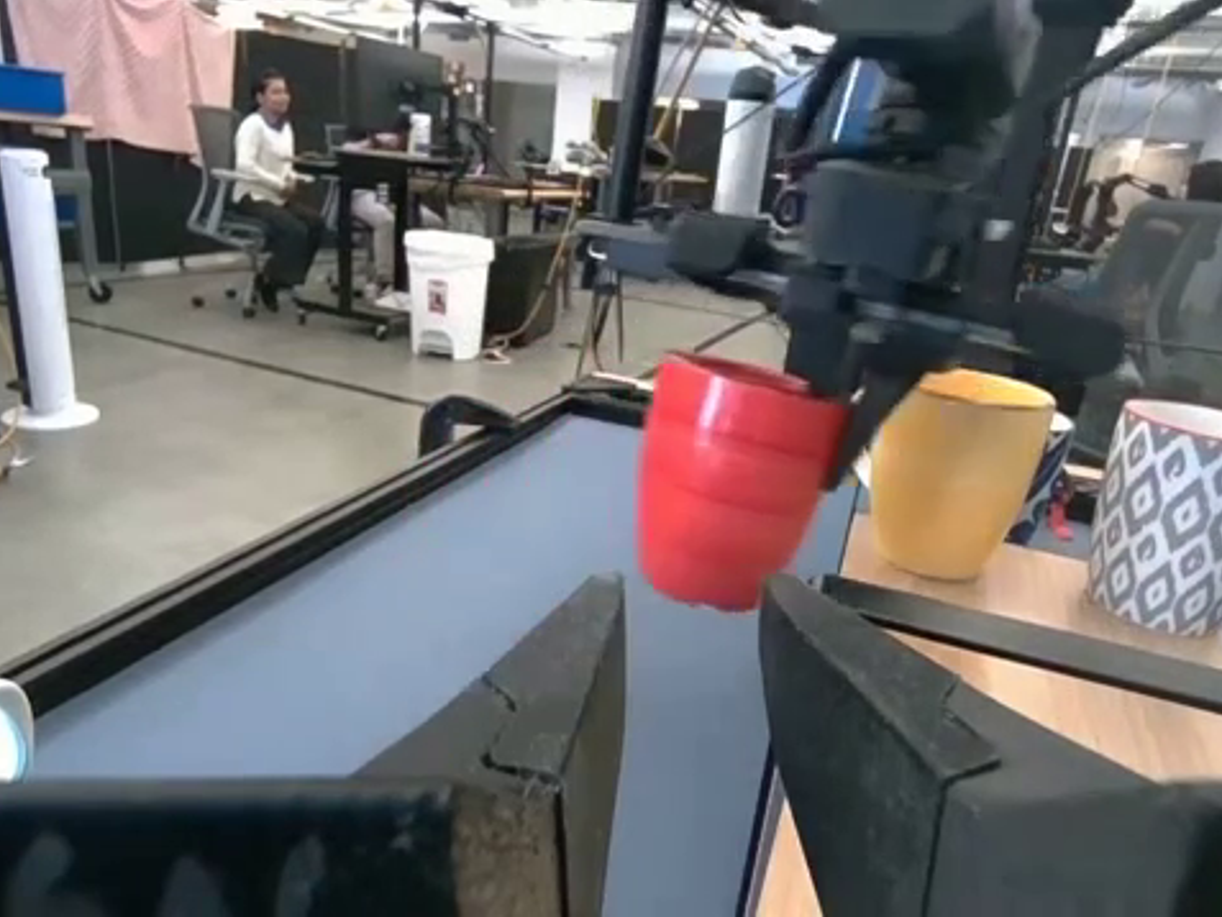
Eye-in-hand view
- The red mug seen at column 739, row 482 — how wide is it in reality?
- ~7.9 cm
- How far does the camera sit from the grey-patterned mug seen at column 1189, row 508?
- ~39.6 cm
- Report the depth value at the red mug seen at column 739, row 482.
- ~35.2 cm
